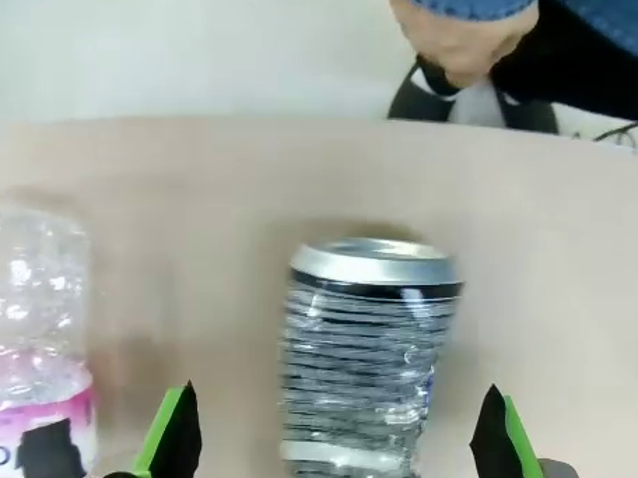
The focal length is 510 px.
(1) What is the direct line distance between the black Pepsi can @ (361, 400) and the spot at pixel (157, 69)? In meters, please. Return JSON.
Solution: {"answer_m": 1.044}
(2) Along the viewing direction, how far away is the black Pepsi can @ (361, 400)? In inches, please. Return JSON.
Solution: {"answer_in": 5.0}
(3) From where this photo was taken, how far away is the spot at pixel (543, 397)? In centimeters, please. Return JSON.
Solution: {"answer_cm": 17.7}
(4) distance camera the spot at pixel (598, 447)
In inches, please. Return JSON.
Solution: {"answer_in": 7.0}
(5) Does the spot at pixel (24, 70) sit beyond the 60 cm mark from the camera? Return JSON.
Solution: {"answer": true}
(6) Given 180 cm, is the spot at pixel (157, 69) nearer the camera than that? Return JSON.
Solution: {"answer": true}
